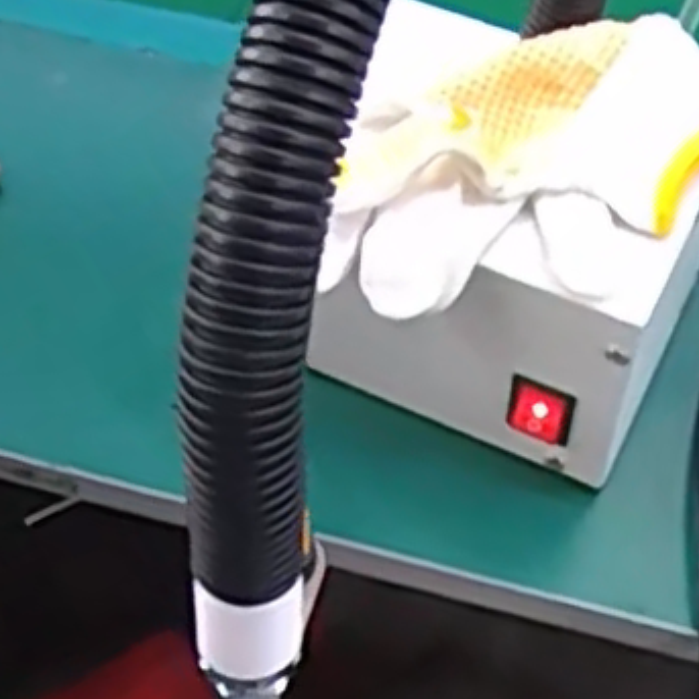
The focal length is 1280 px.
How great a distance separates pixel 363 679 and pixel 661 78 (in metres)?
0.72

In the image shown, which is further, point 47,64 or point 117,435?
point 47,64

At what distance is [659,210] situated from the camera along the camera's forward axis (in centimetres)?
44.1

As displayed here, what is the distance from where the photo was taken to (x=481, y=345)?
47.1 cm

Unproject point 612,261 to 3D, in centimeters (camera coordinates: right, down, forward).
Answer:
(9.1, -3.0, 43.9)

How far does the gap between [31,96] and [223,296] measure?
0.45m

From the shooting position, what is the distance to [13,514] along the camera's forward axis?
0.71 meters

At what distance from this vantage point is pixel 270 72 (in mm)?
257

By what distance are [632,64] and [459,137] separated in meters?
0.07

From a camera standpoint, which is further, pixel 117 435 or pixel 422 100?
pixel 117 435

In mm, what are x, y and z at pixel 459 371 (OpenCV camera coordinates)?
(42, 8, 484)

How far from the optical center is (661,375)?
535 millimetres

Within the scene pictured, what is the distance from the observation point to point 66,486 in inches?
20.74

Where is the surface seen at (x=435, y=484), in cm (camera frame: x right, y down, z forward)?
(3.5, 5.4, 52.4)

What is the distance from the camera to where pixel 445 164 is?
44.8cm

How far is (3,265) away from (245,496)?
33.7 cm

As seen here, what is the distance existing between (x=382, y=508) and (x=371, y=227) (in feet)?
0.45

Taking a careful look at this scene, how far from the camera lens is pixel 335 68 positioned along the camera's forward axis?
0.26m

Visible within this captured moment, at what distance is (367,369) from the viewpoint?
1.636 feet

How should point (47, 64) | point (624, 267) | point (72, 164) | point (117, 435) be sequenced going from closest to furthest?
point (624, 267), point (117, 435), point (72, 164), point (47, 64)

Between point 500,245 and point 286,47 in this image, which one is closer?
point 286,47

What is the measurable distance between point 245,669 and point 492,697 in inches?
30.51

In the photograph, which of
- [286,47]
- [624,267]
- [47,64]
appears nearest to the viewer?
[286,47]
